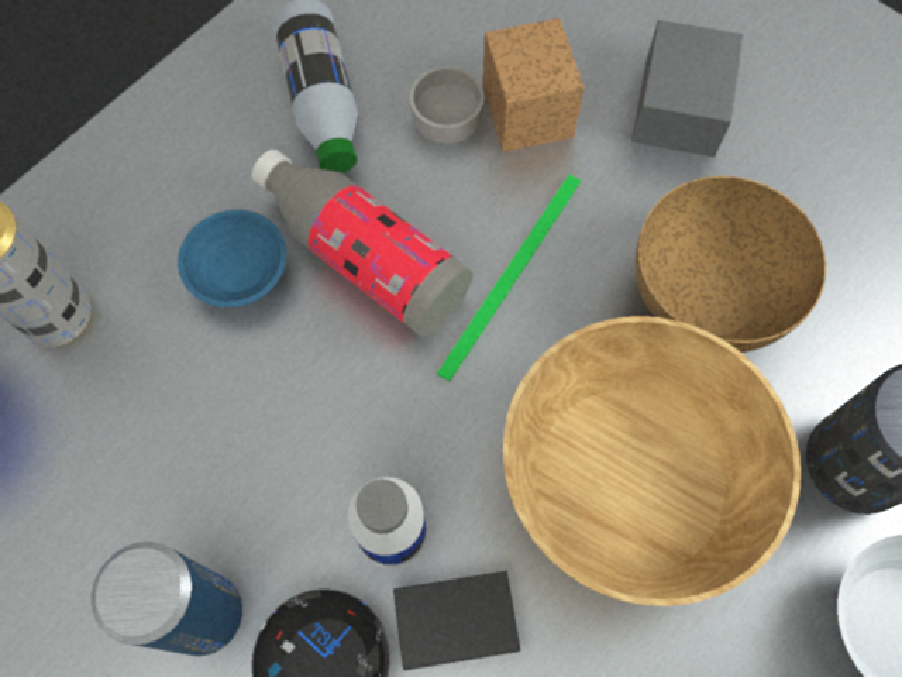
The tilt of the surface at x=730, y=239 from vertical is 47 degrees.
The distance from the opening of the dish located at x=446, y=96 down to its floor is 1.8 cm.
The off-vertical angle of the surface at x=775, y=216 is 12 degrees.
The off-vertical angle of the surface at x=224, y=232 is 46 degrees.
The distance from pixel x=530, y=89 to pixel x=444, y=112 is 9.2 cm.
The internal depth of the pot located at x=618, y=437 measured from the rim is 7.1 cm.
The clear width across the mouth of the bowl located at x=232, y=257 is 7.3 cm.
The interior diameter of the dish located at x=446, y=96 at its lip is 5.4 cm.
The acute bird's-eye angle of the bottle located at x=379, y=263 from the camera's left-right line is 40 degrees.
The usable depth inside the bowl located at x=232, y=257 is 1.8 cm.
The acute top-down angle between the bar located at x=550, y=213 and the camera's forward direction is 33 degrees.
